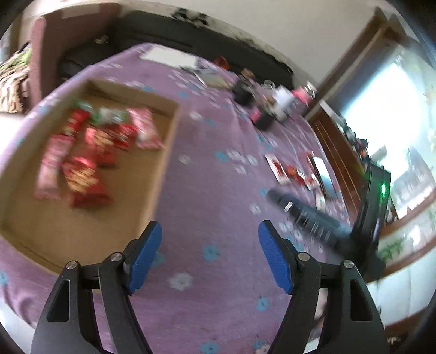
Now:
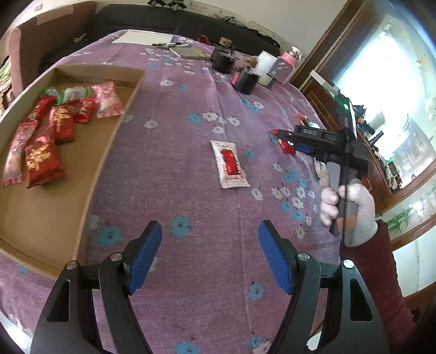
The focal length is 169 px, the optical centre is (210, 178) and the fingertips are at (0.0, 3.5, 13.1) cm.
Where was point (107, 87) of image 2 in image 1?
[144, 115]
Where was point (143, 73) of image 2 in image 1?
[178, 105]
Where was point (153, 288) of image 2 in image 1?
[187, 299]
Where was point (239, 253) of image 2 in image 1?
[252, 274]
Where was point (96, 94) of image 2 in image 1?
[134, 121]
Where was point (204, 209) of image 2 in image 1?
[228, 239]
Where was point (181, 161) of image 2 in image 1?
[211, 197]
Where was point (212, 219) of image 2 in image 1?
[233, 247]
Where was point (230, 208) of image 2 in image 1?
[247, 238]
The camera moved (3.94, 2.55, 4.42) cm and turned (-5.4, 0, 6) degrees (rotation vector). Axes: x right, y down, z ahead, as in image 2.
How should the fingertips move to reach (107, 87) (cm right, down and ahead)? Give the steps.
In image 1: (144, 115)
Lens distortion: too large to triangulate
Depth by eye: about 19.7 cm
Right of the camera: about -15.9 cm
Down from the camera: about -14.1 cm
From the fingertips = (right, down, depth) - fingertips = (-15.9, -14.1, 19.7) - (0.0, 3.5, 13.1) = (-15.9, -17.6, 6.6) cm
Between the fingers? no
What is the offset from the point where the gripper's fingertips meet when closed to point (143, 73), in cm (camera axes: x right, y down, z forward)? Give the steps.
In image 1: (178, 105)
Lens distortion: too large to triangulate
Depth by eye: about 22.8 cm
Right of the camera: about -11.2 cm
Down from the camera: about -17.7 cm
From the fingertips = (right, down, depth) - fingertips = (-11.2, -17.7, 22.8) - (0.0, 3.5, 13.1) = (-11.2, -21.2, 9.7) cm
Between the fingers? no
